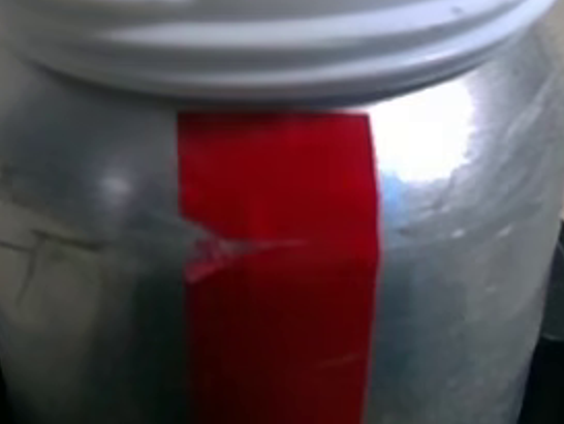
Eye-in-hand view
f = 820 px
1. I'd like the distance from the camera to the spot at (122, 280). (in centimetres)
6.6cm.
2. Where along the depth axis is the spot at (521, 311), counting from the camera (centimetres)?
7.8cm.
3. Range to the spot at (486, 40) (centimetres)?
6.8cm.
4. Work out how far the spot at (459, 218) is from the camera's viewpoint. (in centimetres)
6.8cm.
